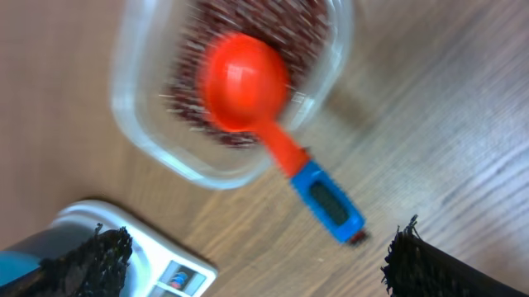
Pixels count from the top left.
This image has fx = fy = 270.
After going 13 inches forward, am I still short of the white scale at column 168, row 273? Write 1 for yes and 0 for no.
0
what move, relative to the hand itself, reaches the orange scoop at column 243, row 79
Give it in inches. No need to be exact.
left: 1 / up: 1 / forward: 5
lateral delta fingertips to the white scale
Give it in inches. No need to be exact.
left: 5
